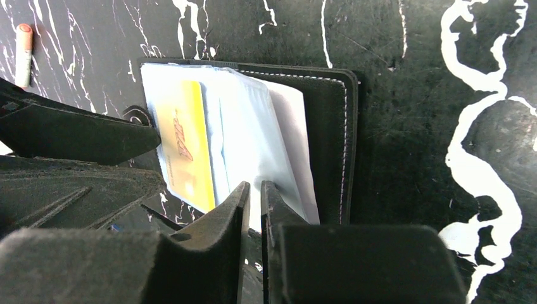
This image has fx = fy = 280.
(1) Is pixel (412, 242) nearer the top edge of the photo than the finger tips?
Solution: no
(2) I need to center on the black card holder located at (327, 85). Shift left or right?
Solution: right
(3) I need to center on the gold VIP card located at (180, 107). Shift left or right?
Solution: left
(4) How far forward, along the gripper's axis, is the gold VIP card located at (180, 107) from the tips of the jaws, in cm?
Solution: 4.6 centimetres
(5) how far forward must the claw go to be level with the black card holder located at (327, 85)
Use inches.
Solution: 0.4 inches
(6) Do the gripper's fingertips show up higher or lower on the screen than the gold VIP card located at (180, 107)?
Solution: lower
